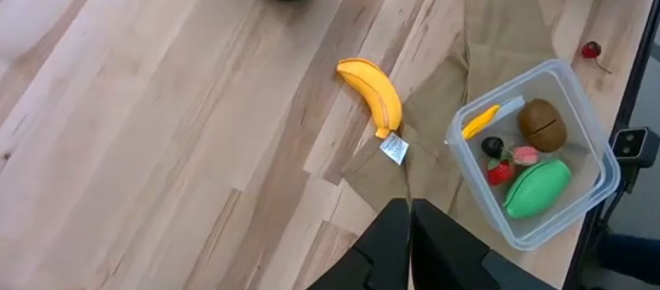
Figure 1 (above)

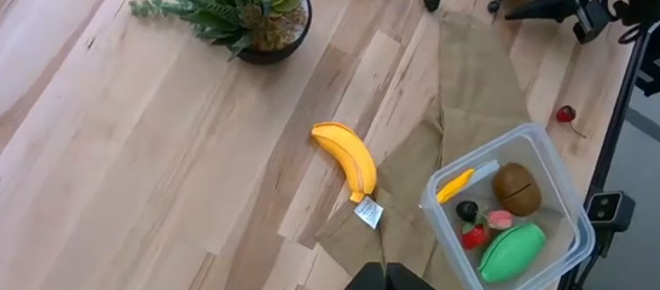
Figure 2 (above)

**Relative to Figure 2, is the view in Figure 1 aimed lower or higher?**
lower

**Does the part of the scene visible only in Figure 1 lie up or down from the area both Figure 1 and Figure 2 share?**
down

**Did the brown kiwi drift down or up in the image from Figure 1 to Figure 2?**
down

